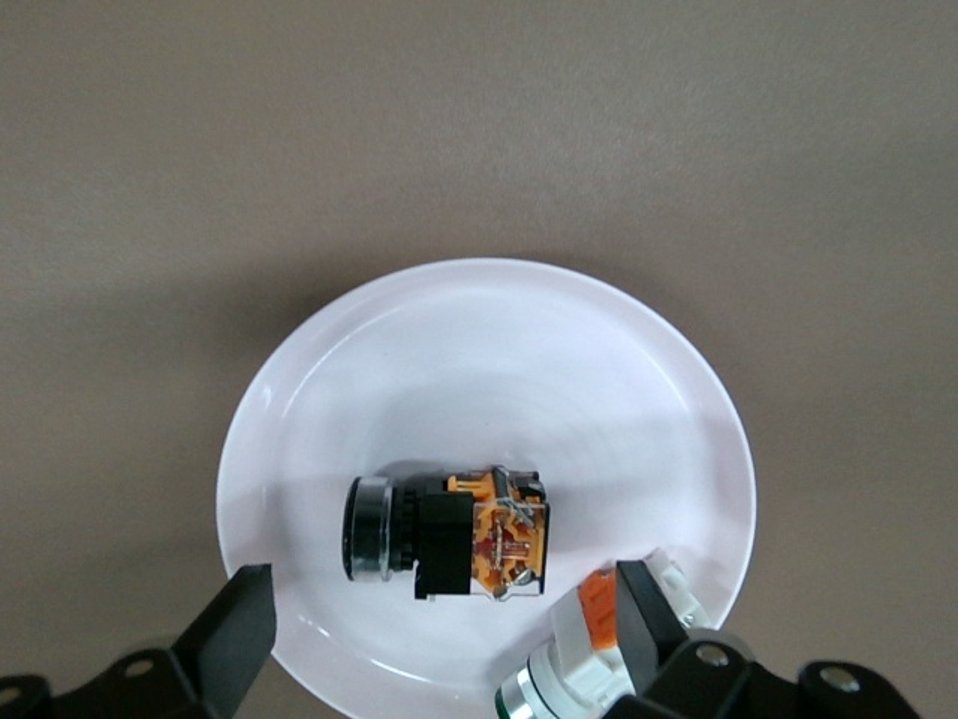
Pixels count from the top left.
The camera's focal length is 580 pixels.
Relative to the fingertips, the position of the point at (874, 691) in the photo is lower.
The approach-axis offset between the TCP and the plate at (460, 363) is 4.6 cm.
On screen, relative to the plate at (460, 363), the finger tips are lower.
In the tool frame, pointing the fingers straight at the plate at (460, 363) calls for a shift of 0.4 cm right and 5.4 cm up.
